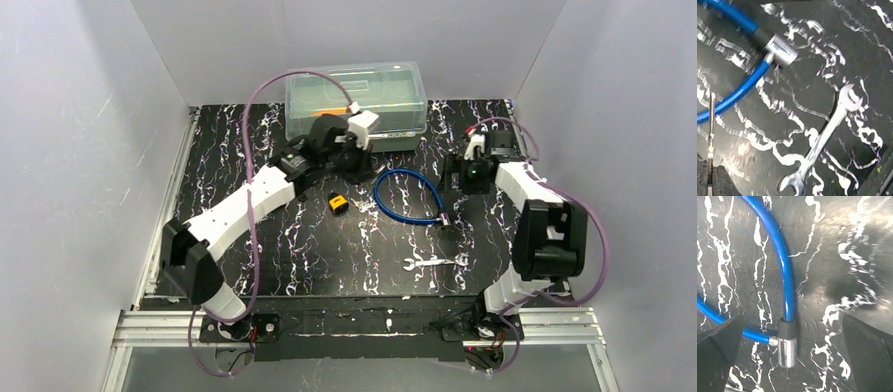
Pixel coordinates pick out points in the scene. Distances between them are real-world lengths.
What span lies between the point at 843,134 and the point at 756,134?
12.8 centimetres

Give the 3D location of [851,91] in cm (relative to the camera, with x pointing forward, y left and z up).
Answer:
(48.6, -7.4, 0.8)

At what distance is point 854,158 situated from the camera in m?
0.47

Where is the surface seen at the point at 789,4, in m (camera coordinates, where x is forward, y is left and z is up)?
(0.462, 0.010, 0.123)

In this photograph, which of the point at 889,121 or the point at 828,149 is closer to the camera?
the point at 828,149

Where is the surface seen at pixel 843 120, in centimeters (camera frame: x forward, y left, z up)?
(47.1, -6.3, -3.1)

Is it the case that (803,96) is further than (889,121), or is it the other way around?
(889,121)

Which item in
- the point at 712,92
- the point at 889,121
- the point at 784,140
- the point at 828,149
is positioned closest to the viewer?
the point at 712,92

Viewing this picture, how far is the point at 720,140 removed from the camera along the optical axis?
0.38 meters

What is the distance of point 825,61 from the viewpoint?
47.4 cm

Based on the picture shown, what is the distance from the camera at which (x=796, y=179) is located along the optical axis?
0.42m

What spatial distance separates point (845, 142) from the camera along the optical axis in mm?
466

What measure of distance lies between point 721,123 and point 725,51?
0.09 metres

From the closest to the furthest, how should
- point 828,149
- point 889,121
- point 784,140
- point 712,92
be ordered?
point 712,92 → point 784,140 → point 828,149 → point 889,121

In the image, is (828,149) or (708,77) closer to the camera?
(708,77)

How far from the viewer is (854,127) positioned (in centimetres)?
47.8

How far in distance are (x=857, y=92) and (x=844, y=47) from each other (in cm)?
6.5

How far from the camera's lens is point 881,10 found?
541 millimetres

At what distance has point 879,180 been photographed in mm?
484

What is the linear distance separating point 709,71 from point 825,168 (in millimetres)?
196

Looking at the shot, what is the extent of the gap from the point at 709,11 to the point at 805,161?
0.22m

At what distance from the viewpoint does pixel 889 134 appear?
1.662 feet

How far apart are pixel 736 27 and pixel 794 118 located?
0.14 meters
